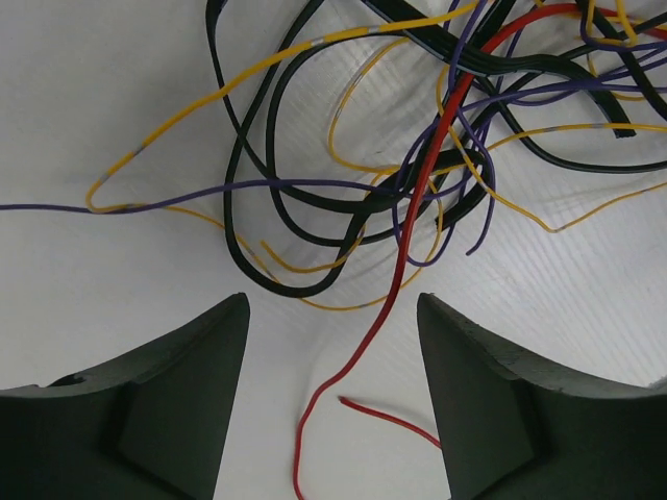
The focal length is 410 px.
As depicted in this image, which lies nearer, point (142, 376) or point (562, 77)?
point (142, 376)

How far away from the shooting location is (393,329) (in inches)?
8.33

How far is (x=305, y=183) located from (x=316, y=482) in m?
0.202

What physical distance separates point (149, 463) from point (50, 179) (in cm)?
13.9

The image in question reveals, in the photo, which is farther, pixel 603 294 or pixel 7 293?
pixel 603 294

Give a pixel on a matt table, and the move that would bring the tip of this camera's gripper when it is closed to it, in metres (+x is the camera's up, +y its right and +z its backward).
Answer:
(104, 84), offset (0.080, -0.083, 0.002)

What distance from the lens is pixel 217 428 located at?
0.111 m

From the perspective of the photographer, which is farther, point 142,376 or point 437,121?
point 437,121

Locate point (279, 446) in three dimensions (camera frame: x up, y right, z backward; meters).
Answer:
(-0.115, -0.034, -0.247)

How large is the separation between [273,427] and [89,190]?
0.160m

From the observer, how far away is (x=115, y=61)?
145mm

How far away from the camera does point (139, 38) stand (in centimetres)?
14.2

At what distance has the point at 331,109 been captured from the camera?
158 mm

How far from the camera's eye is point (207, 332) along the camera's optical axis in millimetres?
105

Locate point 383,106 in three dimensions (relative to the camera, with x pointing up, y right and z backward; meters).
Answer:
(0.059, 0.018, -0.159)

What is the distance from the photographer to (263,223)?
0.584 feet

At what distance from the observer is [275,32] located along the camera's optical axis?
0.474 ft

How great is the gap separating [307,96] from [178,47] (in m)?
0.049

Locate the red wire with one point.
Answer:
(406, 228)
